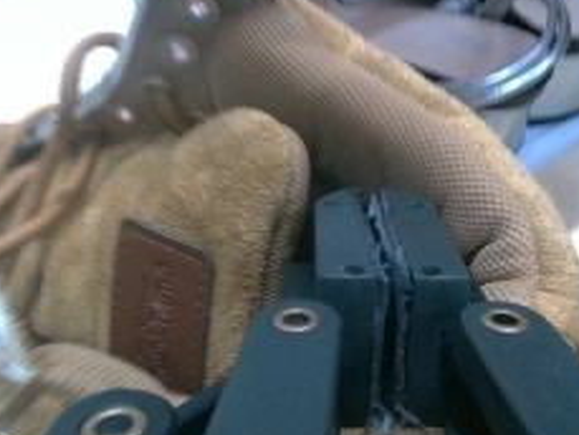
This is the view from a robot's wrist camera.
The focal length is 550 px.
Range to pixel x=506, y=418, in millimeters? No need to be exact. 59
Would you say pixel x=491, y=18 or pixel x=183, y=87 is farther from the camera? pixel x=491, y=18
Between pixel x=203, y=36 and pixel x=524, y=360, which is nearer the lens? pixel x=524, y=360
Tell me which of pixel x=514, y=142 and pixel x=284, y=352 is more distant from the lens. pixel x=514, y=142
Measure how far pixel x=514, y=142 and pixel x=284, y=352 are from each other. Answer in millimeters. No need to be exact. 212
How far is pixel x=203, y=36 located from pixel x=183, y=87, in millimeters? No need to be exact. 14
